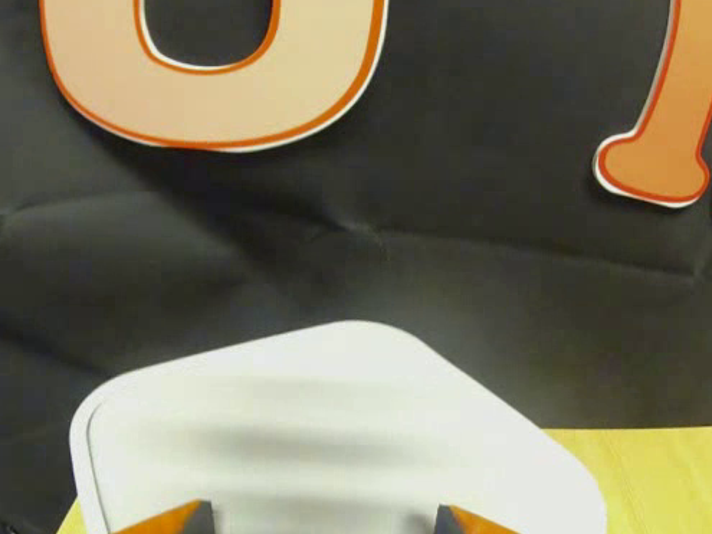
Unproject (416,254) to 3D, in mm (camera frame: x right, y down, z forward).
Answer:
(39, -10, 294)

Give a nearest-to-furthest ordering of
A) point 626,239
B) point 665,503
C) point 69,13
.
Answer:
point 69,13 → point 626,239 → point 665,503

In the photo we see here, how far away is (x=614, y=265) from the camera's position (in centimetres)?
29.7

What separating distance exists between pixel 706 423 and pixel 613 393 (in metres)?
0.22

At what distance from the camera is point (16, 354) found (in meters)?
0.35

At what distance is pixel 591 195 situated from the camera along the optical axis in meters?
0.27

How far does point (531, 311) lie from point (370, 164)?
0.17 m

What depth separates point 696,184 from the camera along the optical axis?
0.25 meters

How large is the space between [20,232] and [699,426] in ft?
2.47

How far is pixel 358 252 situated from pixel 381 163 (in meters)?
0.07

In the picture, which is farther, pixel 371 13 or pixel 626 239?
pixel 626 239

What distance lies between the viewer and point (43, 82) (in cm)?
21.4

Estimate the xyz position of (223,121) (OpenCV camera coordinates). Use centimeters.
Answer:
(-7.1, -9.3, 23.6)

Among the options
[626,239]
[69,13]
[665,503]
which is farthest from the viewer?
[665,503]

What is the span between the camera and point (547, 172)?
0.26 meters

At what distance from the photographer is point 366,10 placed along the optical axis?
20.5 cm

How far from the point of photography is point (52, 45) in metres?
0.20

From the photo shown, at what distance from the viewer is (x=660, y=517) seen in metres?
0.35

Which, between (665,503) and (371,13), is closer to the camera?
(371,13)

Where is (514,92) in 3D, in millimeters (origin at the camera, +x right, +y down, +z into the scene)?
(88, -112, 230)

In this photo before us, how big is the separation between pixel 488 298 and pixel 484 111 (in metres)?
0.15

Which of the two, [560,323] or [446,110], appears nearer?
[446,110]

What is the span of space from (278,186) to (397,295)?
0.383 ft
